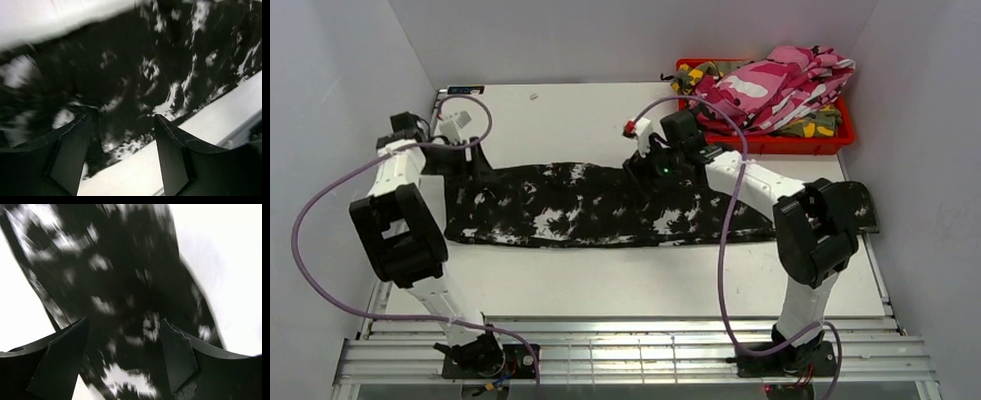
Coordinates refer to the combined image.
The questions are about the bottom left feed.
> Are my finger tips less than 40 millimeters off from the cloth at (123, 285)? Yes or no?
no
